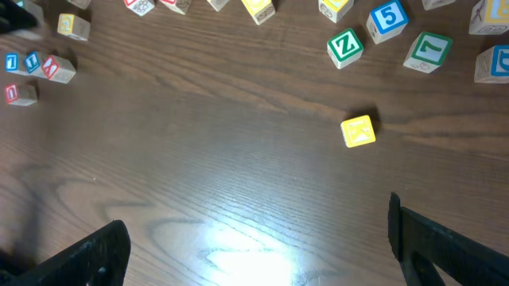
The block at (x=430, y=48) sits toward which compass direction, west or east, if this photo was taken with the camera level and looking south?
west
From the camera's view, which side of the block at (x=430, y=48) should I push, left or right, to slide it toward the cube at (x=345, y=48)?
right
